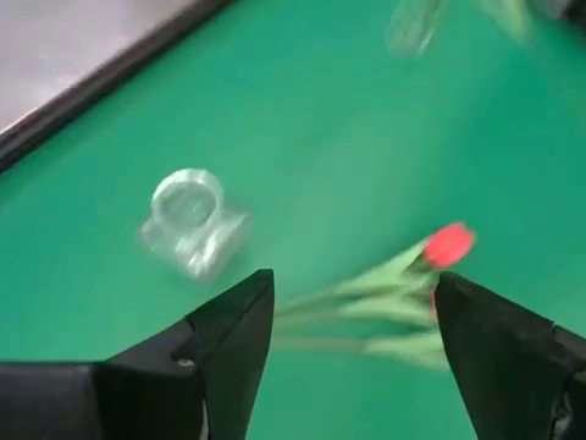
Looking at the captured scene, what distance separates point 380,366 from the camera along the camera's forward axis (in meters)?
0.36

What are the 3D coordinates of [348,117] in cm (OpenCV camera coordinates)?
(6.4, -11.7, 45.3)

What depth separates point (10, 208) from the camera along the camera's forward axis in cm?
36.9

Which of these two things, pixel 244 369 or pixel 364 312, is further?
pixel 364 312

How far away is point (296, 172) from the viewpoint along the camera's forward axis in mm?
421

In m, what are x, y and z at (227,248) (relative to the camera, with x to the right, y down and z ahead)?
(-0.062, 0.027, 0.383)

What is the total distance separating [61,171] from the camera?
0.39m

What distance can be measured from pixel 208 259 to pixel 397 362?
0.20 meters

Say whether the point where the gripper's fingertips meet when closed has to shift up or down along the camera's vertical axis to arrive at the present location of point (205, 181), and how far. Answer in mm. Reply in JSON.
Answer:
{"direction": "up", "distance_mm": 59}

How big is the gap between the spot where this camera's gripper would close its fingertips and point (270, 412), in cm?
27.5

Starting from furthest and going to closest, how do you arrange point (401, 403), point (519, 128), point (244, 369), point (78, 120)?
point (519, 128) > point (78, 120) > point (401, 403) > point (244, 369)

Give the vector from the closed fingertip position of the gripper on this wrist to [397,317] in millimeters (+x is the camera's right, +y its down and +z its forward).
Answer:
(84, 74, 267)

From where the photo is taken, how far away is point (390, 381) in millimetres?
359

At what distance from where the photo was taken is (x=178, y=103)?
430 millimetres

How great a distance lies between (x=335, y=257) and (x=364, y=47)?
0.905ft

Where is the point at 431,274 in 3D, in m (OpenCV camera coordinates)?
(0.139, 0.054, 0.388)

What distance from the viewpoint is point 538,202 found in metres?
0.45

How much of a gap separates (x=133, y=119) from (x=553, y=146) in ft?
1.63

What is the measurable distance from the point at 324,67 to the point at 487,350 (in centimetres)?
44.6

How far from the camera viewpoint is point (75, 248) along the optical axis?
14.39 inches

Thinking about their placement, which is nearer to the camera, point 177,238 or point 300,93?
point 177,238

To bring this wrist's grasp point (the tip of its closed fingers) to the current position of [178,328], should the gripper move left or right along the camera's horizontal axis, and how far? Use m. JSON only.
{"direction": "left", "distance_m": 0.038}

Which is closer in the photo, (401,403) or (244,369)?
(244,369)

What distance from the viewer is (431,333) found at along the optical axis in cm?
37.3

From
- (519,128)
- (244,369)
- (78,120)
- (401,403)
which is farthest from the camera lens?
(519,128)

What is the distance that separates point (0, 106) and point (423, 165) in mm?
431

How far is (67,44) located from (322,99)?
0.28 metres
